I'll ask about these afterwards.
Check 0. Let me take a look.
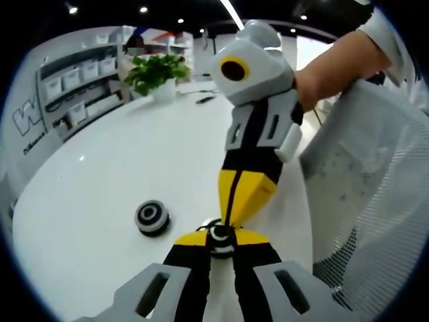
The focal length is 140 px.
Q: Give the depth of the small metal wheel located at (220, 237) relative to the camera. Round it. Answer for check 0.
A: ~12 cm
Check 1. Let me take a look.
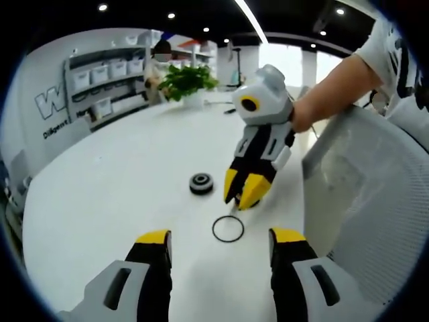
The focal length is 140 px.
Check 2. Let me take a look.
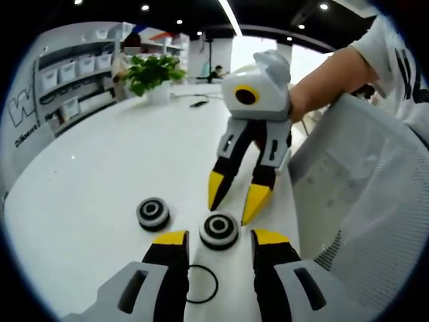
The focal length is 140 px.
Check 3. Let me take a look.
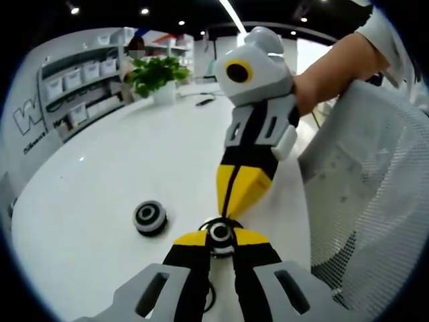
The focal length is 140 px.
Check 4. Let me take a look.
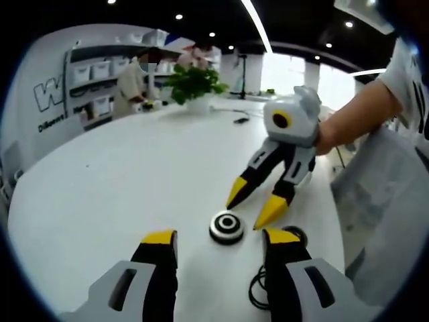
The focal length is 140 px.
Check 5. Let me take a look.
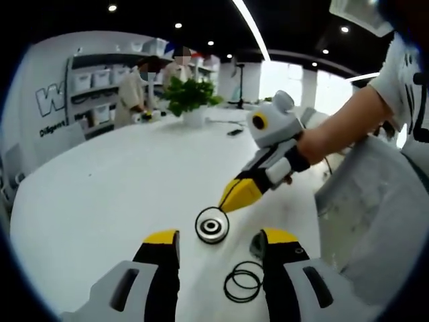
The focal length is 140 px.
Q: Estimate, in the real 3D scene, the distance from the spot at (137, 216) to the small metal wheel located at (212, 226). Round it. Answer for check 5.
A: ~14 cm
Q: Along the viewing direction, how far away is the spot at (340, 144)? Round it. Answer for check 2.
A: ~18 cm
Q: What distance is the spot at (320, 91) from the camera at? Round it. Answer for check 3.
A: ~15 cm
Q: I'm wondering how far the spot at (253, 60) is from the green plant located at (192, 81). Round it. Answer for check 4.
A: ~462 cm
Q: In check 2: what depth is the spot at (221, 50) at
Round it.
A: ~356 cm
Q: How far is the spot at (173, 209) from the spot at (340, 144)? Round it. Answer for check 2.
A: ~28 cm
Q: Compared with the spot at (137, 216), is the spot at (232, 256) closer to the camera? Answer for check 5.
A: yes
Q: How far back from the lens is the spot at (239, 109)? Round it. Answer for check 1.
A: ~19 cm
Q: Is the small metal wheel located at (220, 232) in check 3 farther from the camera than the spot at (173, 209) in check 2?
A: no
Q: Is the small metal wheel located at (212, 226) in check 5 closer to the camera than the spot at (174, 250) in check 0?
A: no
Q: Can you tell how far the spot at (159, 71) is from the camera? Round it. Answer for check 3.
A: ~56 cm
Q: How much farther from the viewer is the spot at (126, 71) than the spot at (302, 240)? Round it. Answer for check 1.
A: ~148 cm
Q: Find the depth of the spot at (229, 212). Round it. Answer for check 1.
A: ~21 cm
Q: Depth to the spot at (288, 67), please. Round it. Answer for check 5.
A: ~364 cm
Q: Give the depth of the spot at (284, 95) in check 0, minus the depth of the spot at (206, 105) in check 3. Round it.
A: -47 cm
